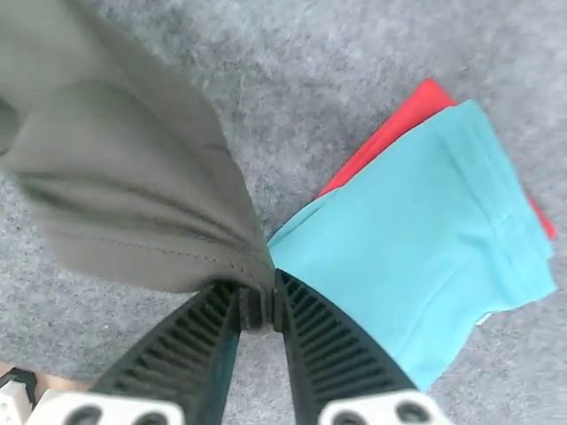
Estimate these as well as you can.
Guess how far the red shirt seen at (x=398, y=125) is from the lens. 10.2 inches or so.
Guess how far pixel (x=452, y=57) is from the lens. 10.6 inches or so.
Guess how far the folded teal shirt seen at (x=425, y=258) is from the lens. 9.9 inches or so.
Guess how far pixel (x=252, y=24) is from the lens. 9.5 inches or so.
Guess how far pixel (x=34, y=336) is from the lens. 10.1 inches or so.
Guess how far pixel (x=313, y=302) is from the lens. 4.6 inches or so.
